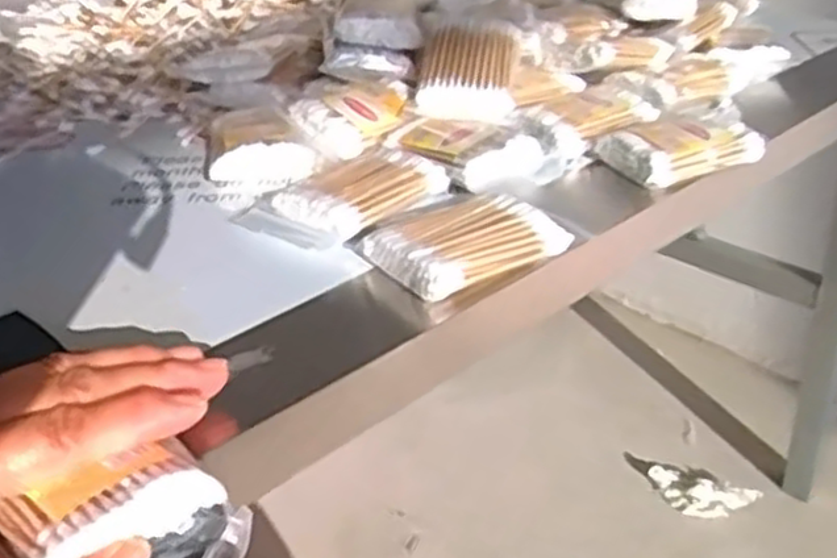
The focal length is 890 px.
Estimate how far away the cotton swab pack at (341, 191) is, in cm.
45.8
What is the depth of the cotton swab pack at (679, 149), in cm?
49.6
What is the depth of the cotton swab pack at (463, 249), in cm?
41.4
